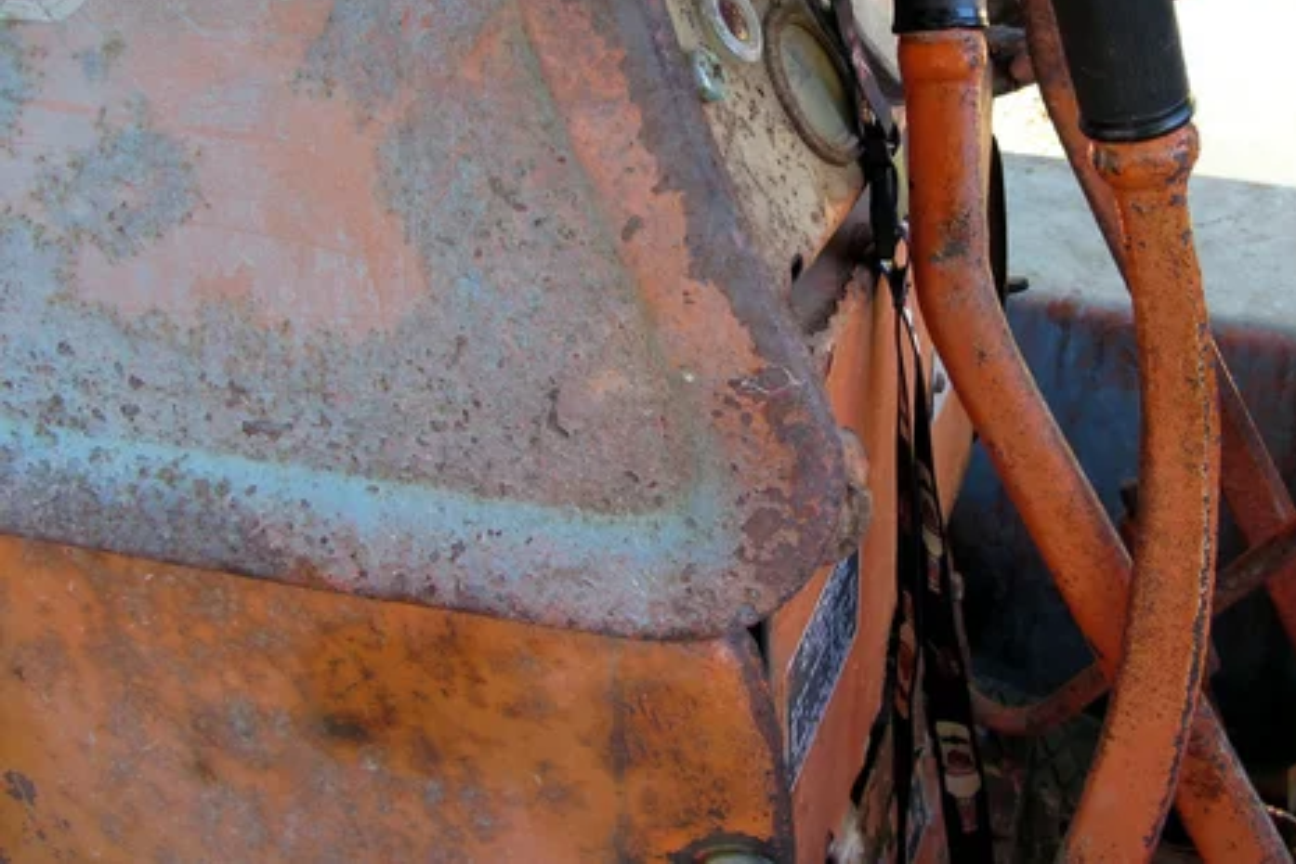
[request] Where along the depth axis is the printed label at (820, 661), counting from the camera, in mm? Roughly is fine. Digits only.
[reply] 739
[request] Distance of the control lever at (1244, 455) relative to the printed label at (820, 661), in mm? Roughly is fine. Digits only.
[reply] 253
